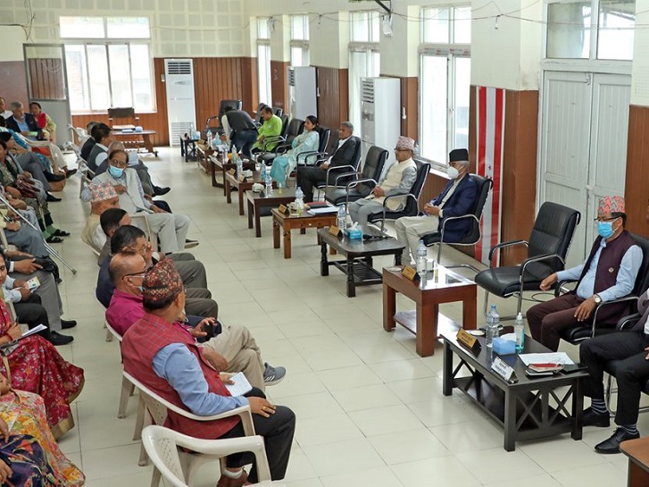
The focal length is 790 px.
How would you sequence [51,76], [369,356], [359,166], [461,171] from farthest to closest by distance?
[51,76] → [359,166] → [461,171] → [369,356]

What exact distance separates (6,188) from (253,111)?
921 cm

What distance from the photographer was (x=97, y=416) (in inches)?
184

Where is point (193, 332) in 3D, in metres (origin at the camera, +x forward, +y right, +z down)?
(4.27, -0.71, 0.48)

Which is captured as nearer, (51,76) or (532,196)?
(532,196)

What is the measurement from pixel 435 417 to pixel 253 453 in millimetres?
1477

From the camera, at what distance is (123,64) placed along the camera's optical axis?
658 inches

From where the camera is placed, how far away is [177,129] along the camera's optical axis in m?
17.2

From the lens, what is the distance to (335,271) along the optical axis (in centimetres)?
759

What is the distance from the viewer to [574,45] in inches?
253

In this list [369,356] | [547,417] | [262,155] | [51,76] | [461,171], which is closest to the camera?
[547,417]

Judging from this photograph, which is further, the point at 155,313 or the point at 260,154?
the point at 260,154

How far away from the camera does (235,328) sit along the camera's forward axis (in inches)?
171

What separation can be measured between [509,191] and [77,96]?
12001 mm

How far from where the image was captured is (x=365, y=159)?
9468 millimetres

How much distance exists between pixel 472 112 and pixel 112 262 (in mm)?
4550

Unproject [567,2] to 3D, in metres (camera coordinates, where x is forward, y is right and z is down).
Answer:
(6.37, 1.95, -1.94)

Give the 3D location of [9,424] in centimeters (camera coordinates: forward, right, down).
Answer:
(350, -139, 80)

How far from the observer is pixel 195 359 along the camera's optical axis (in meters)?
3.28

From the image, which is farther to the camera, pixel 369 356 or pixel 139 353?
pixel 369 356

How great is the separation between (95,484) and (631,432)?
270 centimetres

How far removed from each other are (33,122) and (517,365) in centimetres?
1106

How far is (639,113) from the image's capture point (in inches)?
211
